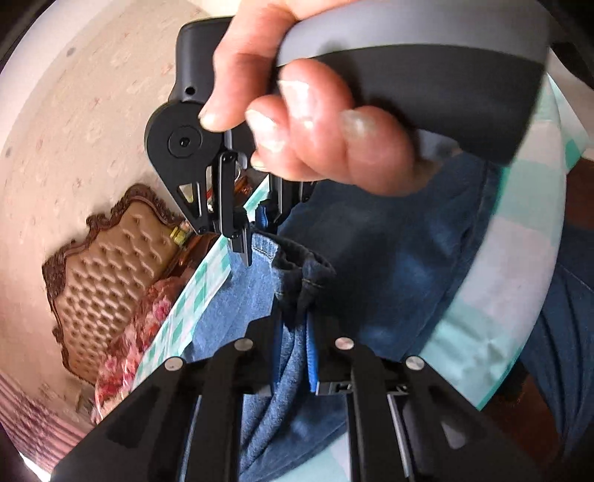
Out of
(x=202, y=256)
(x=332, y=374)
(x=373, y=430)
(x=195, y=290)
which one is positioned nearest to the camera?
(x=373, y=430)

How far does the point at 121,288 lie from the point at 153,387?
1831 mm

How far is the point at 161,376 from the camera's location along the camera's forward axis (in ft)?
0.176

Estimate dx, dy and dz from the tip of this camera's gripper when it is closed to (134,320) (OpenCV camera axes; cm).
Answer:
(-110.1, 47.9, 107.8)

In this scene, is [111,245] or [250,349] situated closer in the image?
[250,349]

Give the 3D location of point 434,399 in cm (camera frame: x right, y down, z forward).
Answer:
(4.1, 4.6, 4.7)

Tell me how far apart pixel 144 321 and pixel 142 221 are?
69.9 cm

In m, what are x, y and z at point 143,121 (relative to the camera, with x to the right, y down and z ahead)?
(-1.089, -0.880, 1.177)

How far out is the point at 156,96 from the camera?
1.157 metres

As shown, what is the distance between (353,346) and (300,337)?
40mm

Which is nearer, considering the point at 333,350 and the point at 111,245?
the point at 333,350

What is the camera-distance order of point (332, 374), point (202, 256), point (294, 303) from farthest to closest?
point (202, 256), point (294, 303), point (332, 374)

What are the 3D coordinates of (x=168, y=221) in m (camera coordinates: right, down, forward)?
(-0.877, -0.164, 1.385)

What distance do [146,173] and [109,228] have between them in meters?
0.475

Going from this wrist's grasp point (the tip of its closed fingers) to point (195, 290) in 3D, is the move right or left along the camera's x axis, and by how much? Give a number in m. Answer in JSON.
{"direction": "left", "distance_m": 0.218}

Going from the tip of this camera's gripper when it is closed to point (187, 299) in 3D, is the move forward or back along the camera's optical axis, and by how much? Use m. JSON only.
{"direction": "forward", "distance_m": 0.338}

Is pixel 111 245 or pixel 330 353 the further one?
pixel 111 245

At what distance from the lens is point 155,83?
111.8 cm

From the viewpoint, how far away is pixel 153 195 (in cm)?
132.9

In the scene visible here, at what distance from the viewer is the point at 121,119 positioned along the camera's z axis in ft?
3.576

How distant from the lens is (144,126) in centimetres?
119.5

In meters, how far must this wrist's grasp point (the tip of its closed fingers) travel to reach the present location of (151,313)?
1.177

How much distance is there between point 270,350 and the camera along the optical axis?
73 millimetres

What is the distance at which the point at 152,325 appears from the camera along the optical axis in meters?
0.879

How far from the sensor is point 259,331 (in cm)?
8.3

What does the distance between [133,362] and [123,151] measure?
136.5 centimetres

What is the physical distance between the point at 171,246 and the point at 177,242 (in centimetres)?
11.7
